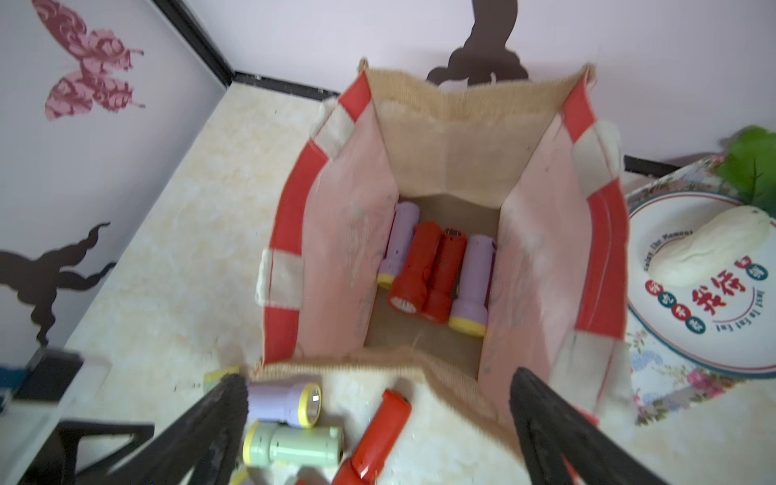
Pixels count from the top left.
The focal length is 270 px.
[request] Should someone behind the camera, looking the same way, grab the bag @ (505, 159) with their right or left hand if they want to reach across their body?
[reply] Left.
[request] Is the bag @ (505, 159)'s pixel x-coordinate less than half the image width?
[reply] No.
